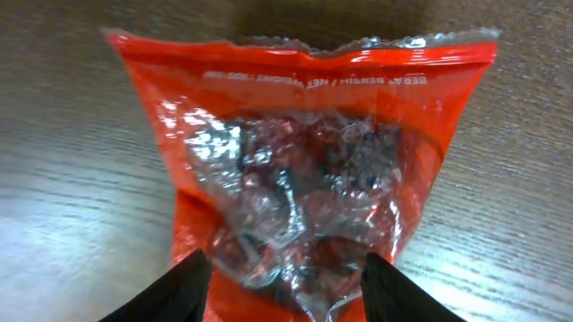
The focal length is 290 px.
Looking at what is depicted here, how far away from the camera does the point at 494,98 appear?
10.9cm

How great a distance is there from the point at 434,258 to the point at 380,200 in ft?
0.194

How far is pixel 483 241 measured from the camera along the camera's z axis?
0.125 metres

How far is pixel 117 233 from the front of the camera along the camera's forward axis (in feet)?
0.482

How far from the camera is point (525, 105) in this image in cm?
10.9

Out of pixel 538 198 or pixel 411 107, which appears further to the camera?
pixel 538 198

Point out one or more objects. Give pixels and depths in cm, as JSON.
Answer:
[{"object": "red snack pouch", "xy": [295, 134], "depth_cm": 9.0}]

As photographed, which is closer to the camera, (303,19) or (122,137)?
(303,19)

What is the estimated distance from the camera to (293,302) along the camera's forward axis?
4.05 inches

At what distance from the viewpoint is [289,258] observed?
102mm

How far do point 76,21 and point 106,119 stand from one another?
4.1cm

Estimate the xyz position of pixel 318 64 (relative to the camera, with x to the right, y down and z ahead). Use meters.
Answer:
(0.010, -0.028, 0.084)

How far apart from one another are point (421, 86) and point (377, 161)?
2.6 centimetres

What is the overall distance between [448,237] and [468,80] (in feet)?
0.233

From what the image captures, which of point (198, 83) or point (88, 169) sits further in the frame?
point (88, 169)

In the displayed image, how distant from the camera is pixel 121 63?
0.123 meters

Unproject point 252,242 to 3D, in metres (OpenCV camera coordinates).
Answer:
(-0.011, 0.029, 0.103)

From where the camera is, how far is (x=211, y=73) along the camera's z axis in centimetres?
8.5
